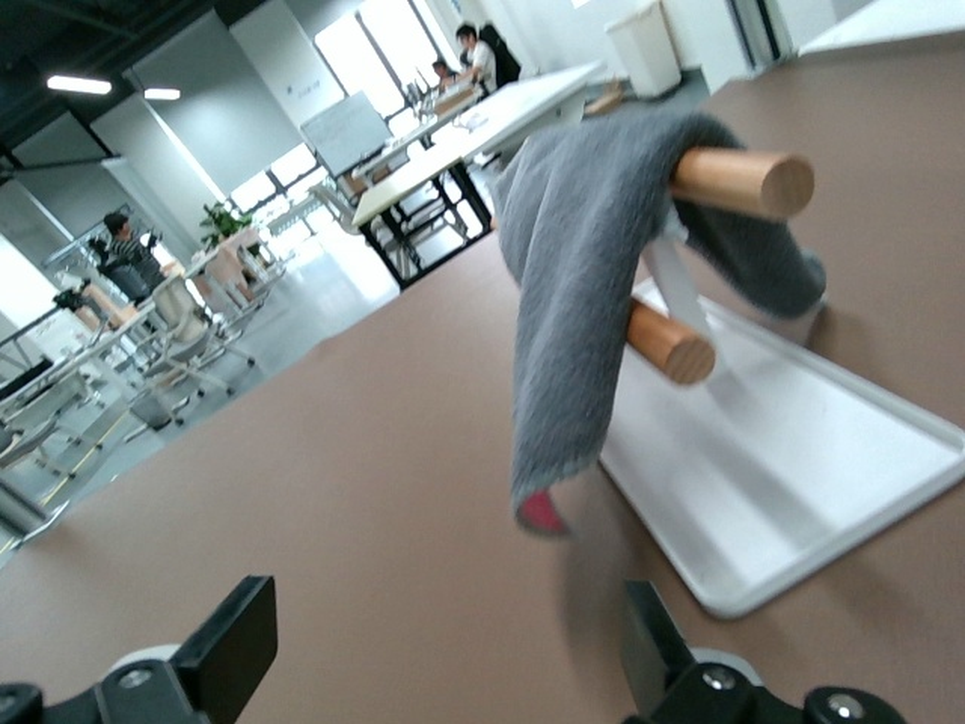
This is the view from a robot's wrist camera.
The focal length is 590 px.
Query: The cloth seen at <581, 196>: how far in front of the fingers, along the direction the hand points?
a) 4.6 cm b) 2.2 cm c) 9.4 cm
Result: a) 4.6 cm
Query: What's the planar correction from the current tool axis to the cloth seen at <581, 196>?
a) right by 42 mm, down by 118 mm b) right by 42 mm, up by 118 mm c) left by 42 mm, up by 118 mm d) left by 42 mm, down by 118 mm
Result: b) right by 42 mm, up by 118 mm
